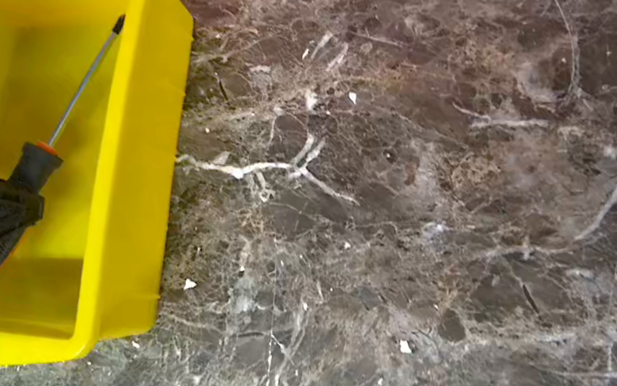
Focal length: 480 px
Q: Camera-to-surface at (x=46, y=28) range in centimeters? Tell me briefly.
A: I'd estimate 41.2 cm.
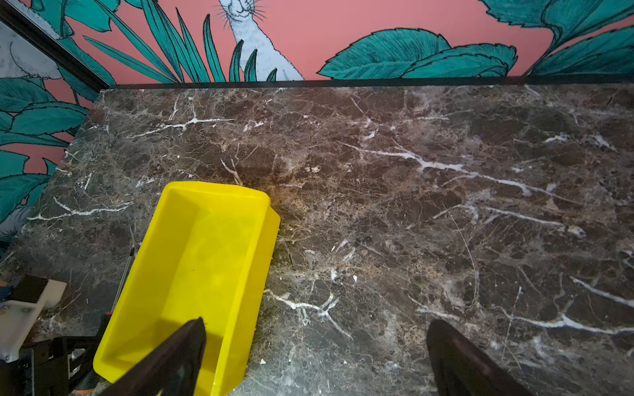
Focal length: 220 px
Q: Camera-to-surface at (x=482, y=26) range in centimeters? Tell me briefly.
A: I'd estimate 33.3 cm.
